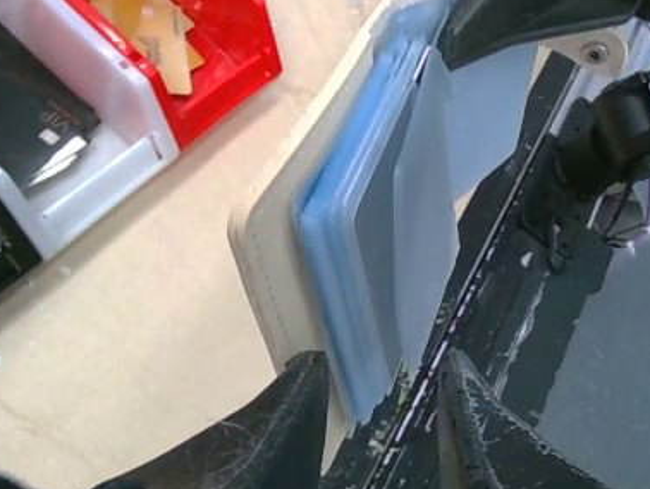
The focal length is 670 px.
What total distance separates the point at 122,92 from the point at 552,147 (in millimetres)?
428

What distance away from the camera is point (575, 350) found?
0.611m

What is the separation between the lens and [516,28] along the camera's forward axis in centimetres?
18.3

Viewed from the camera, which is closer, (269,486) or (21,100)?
(269,486)

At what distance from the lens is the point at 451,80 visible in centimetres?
17.9

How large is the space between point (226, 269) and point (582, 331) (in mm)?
342

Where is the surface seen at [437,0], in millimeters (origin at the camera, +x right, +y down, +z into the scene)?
(28, -60, 162)

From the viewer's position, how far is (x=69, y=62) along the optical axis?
504mm

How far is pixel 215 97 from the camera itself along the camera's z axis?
53.1 cm

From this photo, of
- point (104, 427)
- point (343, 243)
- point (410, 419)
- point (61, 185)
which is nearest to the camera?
point (343, 243)

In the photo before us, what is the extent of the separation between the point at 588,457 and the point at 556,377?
0.076 metres

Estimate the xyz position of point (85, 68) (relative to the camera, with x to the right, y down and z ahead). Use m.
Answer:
(-0.165, -0.123, 0.495)

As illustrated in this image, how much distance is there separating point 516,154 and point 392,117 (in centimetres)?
56.1

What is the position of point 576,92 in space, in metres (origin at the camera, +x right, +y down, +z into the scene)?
(0.289, -0.176, 0.739)

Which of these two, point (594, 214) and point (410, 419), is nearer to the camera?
point (410, 419)

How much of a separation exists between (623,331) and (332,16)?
1.390 feet

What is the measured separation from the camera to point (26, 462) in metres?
0.442

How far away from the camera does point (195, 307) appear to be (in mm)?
511

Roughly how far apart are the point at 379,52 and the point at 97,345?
382mm

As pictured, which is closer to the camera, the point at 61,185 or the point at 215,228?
the point at 61,185

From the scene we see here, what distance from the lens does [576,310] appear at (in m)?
0.627

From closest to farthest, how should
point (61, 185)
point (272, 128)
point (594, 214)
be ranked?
1. point (61, 185)
2. point (272, 128)
3. point (594, 214)

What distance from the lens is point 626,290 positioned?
0.660 metres
